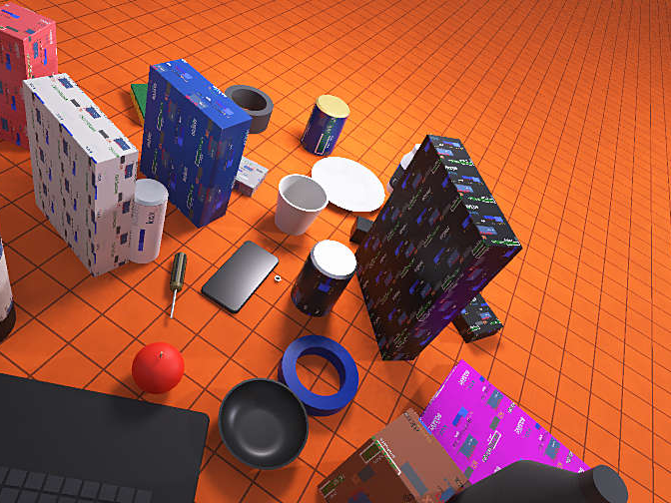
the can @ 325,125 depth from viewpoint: 101.4 cm
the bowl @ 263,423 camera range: 65.1 cm
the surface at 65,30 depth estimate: 104.9 cm
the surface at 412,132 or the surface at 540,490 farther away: The surface at 412,132
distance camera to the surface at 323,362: 74.9 cm
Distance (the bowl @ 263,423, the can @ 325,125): 60.7 cm
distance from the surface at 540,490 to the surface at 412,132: 98.6 cm
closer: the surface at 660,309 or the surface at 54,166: The surface at 54,166
